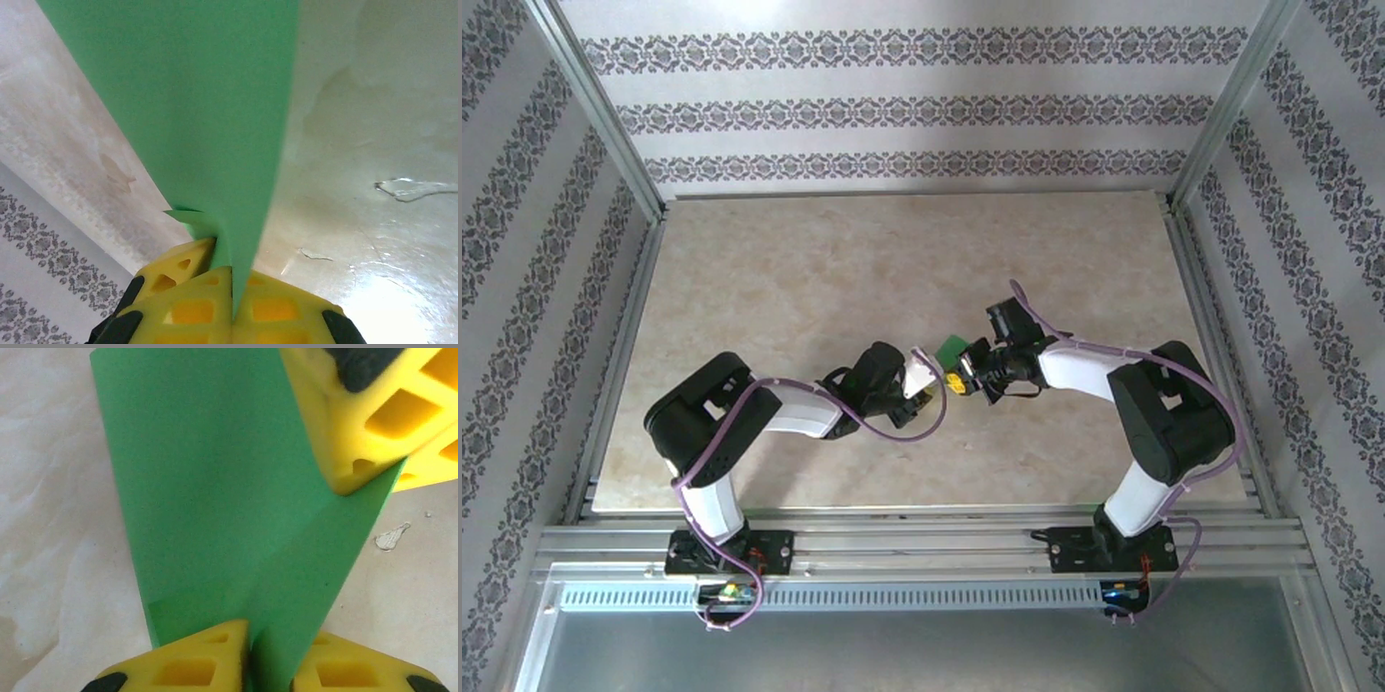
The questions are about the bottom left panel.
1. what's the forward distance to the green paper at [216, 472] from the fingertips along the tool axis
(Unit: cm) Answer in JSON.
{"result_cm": 4.2}
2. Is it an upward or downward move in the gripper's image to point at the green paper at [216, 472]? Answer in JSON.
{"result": "up"}
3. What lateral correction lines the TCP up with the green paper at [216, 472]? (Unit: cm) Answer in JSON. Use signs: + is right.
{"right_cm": -1.7}
